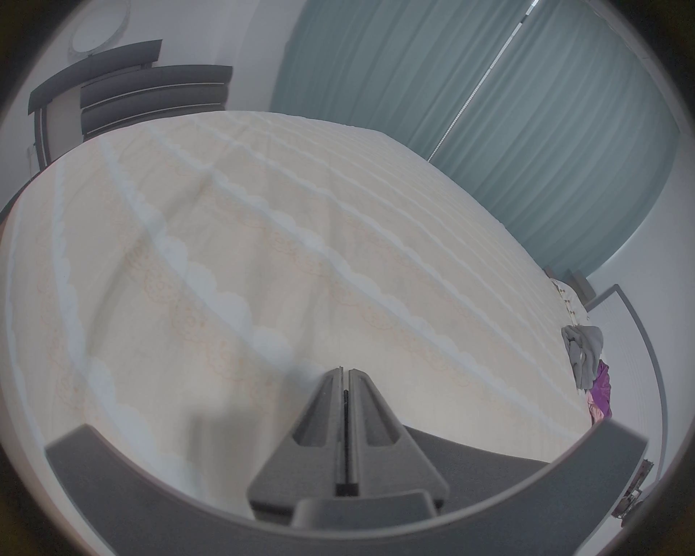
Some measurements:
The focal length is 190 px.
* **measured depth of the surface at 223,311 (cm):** 8.7
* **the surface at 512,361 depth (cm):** 16.9
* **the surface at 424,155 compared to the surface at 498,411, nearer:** surface at 498,411
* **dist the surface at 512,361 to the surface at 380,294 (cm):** 19.8
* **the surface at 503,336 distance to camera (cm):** 18.8
